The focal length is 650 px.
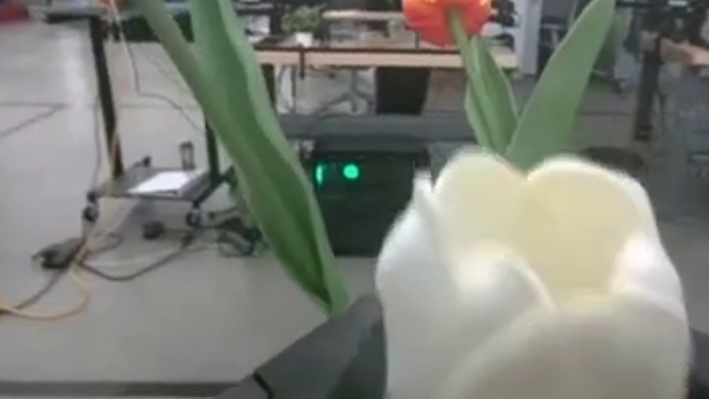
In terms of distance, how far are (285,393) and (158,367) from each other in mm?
2225

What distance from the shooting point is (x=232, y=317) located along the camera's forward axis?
2422mm

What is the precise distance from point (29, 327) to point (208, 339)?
630 millimetres

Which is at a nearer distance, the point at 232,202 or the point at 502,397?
the point at 502,397

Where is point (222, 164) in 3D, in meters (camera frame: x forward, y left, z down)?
(3.446, 0.660, -0.179)

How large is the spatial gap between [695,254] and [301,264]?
3078 millimetres

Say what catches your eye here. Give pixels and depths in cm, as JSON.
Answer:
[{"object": "white tulip", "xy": [536, 341], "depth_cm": 7.2}]

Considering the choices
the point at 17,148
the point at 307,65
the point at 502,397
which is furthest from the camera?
the point at 17,148

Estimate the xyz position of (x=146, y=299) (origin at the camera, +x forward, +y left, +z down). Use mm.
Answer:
(2542, 767, 374)

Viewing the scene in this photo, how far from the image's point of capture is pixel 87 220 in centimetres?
315.2

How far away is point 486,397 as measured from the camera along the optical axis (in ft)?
0.245

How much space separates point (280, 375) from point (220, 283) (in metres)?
2.639

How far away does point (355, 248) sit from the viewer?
9.356 ft

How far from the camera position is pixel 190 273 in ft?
8.987

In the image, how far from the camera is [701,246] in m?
2.850

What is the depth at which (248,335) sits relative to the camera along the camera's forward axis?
2308 mm

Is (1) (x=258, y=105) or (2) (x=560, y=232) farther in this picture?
(1) (x=258, y=105)

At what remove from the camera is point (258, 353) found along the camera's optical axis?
220.4 centimetres
